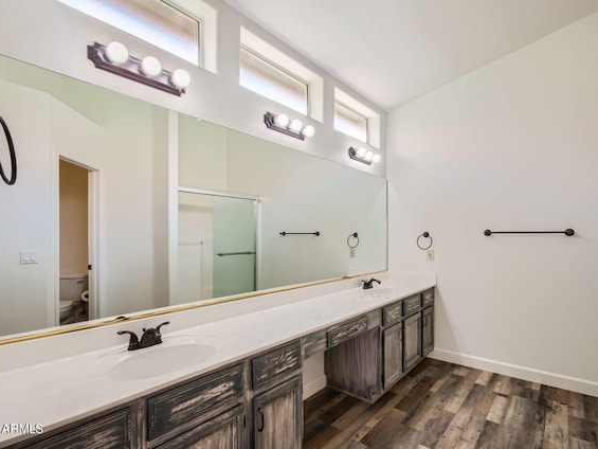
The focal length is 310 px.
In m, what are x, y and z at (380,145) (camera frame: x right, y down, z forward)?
(0.89, -0.86, 3.33)

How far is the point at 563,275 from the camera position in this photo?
8.06 feet

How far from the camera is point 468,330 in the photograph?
2.89 metres

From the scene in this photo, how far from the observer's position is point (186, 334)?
155 cm

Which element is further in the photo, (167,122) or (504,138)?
(504,138)

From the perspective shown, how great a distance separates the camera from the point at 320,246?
9.44ft

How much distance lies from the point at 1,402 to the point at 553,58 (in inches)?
153

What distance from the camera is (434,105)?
3.11m

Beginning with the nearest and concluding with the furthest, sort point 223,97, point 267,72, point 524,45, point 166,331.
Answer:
1. point 166,331
2. point 223,97
3. point 267,72
4. point 524,45

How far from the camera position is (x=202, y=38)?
1792 millimetres

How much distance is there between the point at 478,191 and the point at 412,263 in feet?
3.11

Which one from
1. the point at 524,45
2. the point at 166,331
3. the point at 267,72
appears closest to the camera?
the point at 166,331

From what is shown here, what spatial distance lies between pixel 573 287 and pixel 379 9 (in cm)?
258

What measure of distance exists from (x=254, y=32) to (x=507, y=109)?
2.29 metres

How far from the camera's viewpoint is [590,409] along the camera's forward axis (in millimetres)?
2167

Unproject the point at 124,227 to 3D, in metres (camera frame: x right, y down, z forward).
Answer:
(-0.93, 0.01, 1.66)

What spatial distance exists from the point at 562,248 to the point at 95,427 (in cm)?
318

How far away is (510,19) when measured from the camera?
222 cm

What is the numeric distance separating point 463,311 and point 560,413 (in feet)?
3.20

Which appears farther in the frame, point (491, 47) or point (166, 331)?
point (491, 47)

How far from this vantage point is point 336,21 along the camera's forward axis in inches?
79.8

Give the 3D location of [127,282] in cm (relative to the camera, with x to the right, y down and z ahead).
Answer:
(-89, 30, 161)
